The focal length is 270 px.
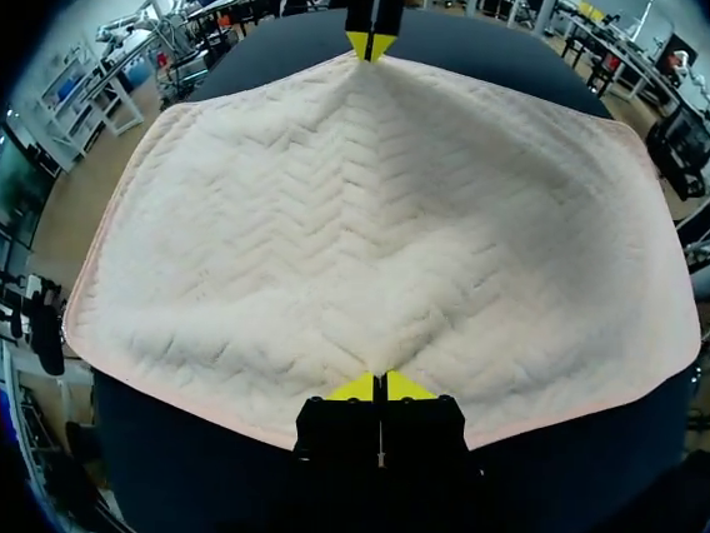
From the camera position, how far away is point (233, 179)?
0.19 m

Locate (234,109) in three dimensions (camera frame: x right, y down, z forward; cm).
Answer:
(-13.3, -16.7, 22.6)

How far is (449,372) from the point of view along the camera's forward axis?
0.13 metres

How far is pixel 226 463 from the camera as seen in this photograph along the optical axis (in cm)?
11.8

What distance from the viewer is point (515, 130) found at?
0.635 feet

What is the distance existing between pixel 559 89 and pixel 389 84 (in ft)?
0.90

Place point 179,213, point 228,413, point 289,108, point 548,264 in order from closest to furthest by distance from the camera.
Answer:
point 228,413
point 548,264
point 179,213
point 289,108

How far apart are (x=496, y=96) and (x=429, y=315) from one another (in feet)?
0.81

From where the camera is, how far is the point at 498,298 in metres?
0.15

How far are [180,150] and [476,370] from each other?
31.8cm

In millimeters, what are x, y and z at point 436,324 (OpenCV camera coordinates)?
(46, 33, 141)

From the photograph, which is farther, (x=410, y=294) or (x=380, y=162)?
(x=380, y=162)

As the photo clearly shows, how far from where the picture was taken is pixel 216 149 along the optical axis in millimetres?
204

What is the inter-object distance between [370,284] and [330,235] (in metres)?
0.04

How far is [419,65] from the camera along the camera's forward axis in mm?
234

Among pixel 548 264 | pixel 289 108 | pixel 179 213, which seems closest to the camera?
pixel 548 264

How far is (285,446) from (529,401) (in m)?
0.15

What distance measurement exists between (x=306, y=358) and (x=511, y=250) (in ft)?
0.48

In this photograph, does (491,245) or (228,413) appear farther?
(491,245)

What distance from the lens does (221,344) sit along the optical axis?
14.3 cm

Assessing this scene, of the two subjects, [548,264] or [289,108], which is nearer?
[548,264]

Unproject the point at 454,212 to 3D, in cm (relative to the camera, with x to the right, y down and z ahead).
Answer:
(6.6, -3.7, 16.7)

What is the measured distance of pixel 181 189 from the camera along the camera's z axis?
0.19 metres
